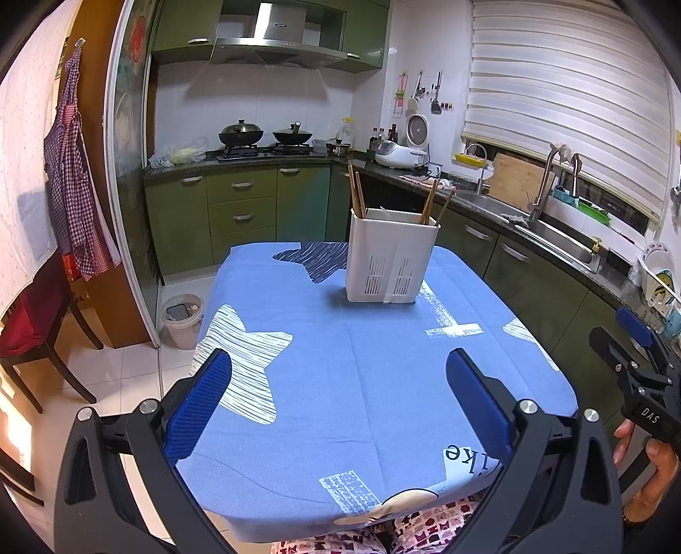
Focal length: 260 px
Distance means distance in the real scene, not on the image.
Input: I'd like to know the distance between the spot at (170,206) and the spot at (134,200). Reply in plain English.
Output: A string stretched from the spot at (170,206) to the spot at (134,200) would measure 31.7 centimeters.
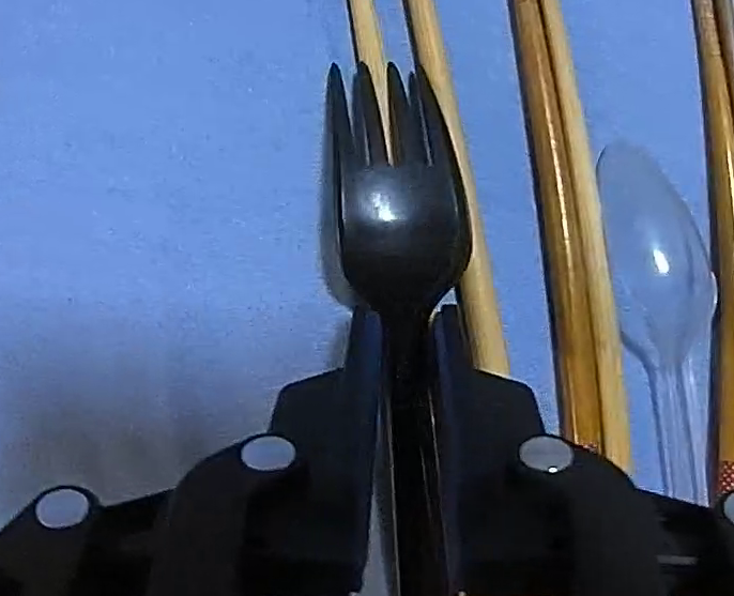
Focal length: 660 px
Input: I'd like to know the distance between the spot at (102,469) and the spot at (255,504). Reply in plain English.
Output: A string stretched from the spot at (102,469) to the spot at (255,504) would measure 7.7 centimeters.
